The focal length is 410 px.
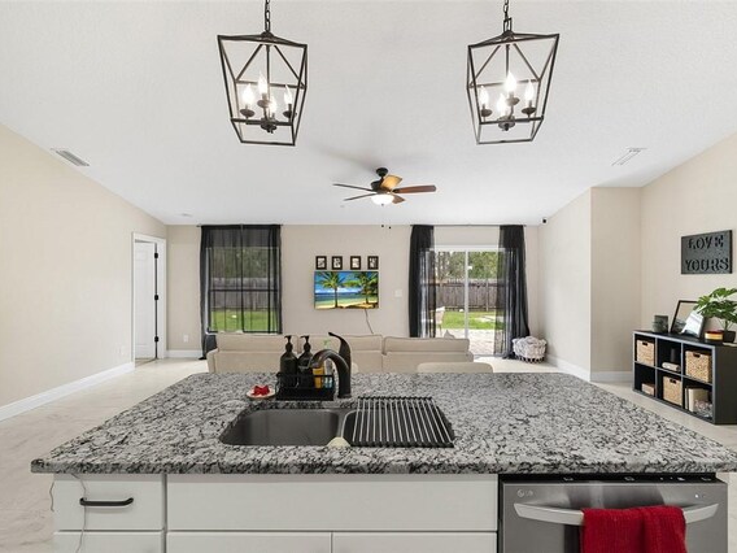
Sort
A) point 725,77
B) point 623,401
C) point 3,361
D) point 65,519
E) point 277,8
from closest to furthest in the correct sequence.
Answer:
point 65,519, point 623,401, point 277,8, point 725,77, point 3,361

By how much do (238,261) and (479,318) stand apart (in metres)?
4.56

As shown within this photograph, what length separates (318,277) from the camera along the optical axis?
7448 mm

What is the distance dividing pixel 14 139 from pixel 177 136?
1681 millimetres

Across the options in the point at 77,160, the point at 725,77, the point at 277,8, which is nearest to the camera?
the point at 277,8

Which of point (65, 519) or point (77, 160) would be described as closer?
point (65, 519)

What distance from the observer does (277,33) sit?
9.38ft

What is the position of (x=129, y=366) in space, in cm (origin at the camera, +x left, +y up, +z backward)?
(369, -139, -628)

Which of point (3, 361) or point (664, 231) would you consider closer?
point (3, 361)

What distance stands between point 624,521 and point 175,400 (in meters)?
1.55

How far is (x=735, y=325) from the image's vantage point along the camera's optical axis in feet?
14.0

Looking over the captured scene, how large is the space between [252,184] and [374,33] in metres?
3.18

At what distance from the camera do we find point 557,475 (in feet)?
3.62

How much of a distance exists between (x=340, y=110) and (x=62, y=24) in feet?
6.86

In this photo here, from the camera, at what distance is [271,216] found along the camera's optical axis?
6968 millimetres

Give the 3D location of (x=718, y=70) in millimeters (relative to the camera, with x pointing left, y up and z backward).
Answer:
(-2765, 1626, -3189)

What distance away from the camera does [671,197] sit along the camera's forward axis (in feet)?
16.5

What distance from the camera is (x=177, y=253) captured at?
7512 millimetres

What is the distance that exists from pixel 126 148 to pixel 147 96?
1.20 metres

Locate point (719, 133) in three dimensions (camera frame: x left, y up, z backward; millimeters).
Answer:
(-3600, 1471, -4136)

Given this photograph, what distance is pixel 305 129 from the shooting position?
4094 mm

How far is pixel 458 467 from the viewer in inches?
41.6

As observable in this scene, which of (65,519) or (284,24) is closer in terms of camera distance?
(65,519)
